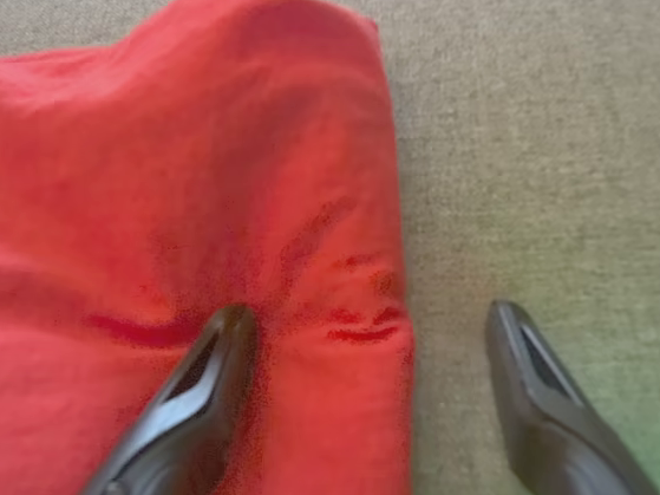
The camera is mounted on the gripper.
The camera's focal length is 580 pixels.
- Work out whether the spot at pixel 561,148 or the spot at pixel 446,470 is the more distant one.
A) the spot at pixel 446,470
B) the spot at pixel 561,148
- B
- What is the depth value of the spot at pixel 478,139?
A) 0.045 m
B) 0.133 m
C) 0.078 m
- B
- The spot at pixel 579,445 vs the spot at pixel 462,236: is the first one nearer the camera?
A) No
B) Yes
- B
